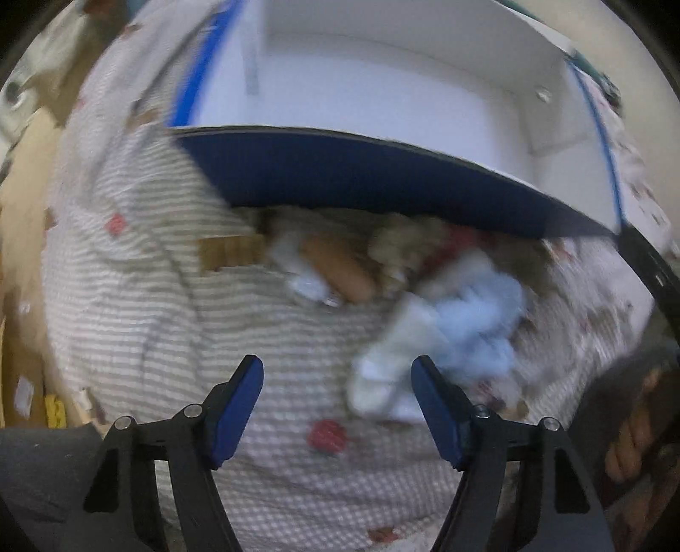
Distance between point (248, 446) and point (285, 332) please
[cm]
About 7.0 centimeters
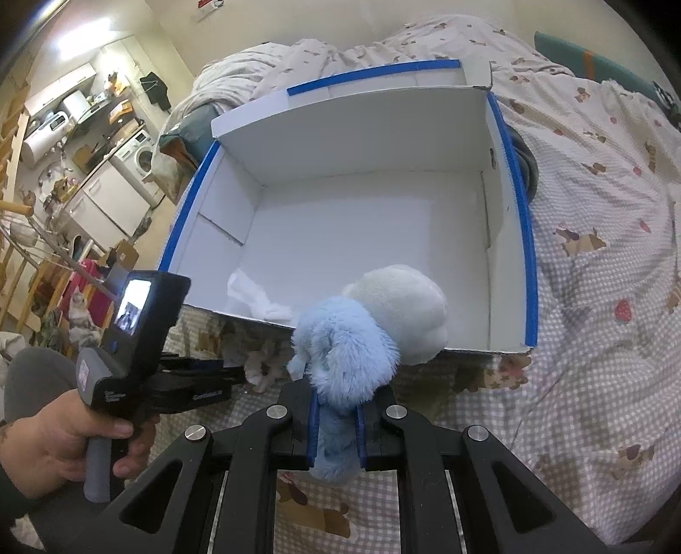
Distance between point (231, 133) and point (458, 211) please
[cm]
About 29.5 centimeters
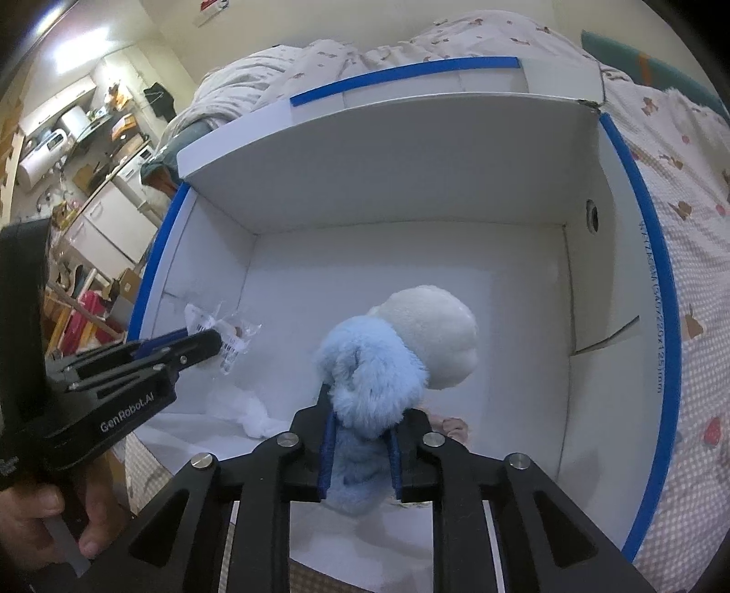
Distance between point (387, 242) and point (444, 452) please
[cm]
About 19.8 centimeters
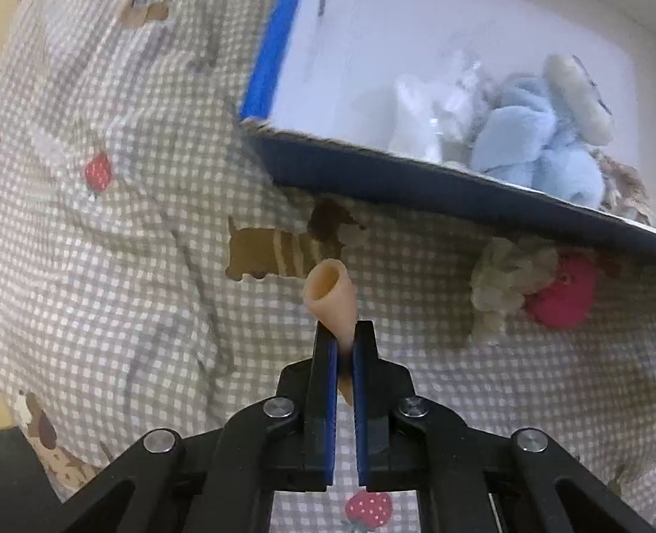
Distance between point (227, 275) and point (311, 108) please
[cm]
About 10.3 centimeters
